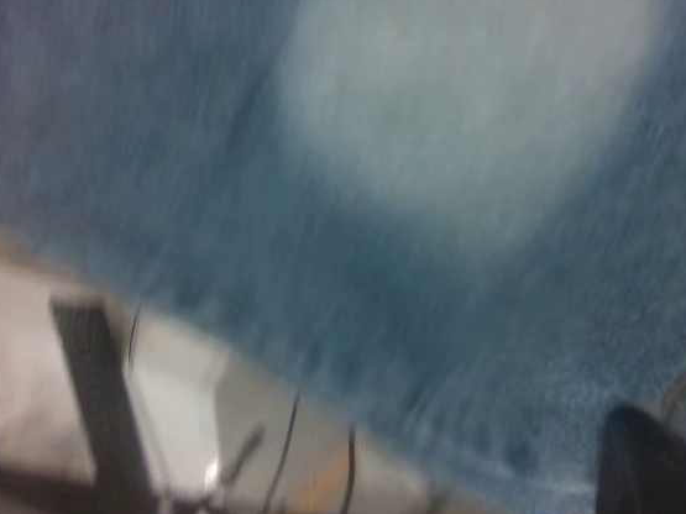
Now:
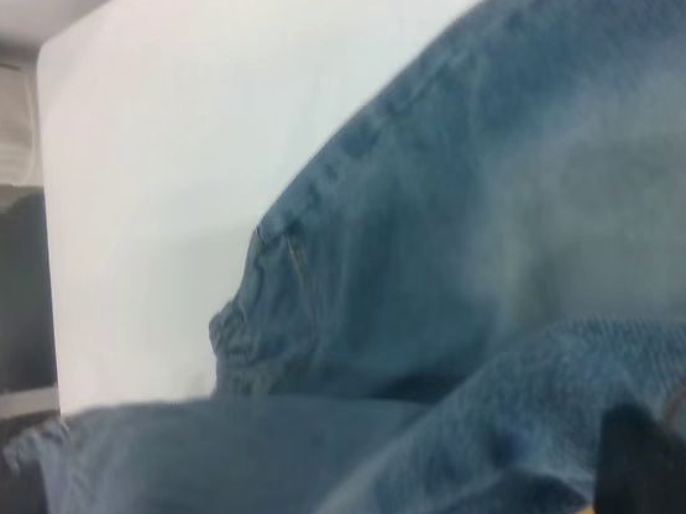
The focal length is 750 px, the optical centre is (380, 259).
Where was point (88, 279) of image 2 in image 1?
out of view
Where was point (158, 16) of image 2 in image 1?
out of view
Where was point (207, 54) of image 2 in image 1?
out of view
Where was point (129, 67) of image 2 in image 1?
out of view
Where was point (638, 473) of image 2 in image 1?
on the gripper
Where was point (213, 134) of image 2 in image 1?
out of view
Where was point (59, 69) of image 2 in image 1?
out of view
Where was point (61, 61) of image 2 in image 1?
out of view
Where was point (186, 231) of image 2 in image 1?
out of view
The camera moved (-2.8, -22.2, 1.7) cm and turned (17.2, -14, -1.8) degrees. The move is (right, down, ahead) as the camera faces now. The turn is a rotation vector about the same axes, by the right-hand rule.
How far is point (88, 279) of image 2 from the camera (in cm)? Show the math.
Same point in image 1: out of view, so can't triangulate
Depth by eye ≈ 72.3 cm
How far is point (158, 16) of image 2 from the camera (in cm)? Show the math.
Same point in image 1: out of view, so can't triangulate
Depth by eye ≈ 59.9 cm
